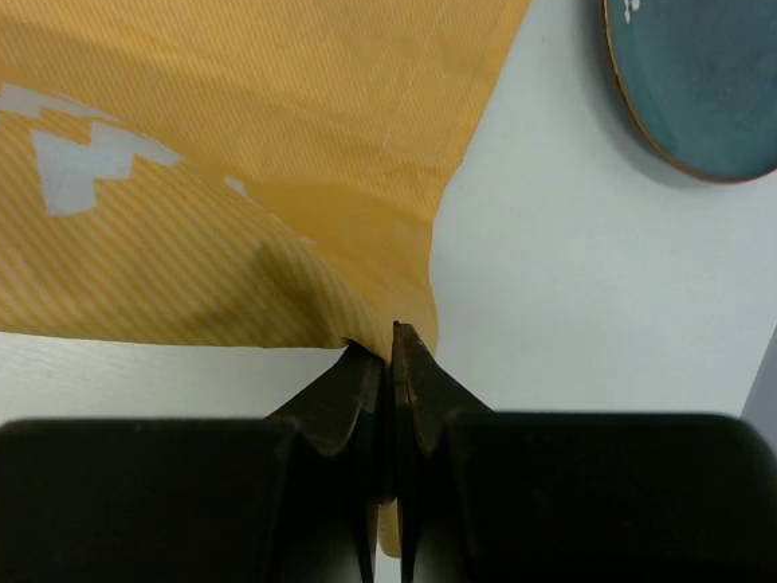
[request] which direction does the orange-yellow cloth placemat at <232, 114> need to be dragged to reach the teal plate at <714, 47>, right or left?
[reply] Right.
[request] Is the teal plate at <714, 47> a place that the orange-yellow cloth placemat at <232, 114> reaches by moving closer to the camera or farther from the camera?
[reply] Farther.
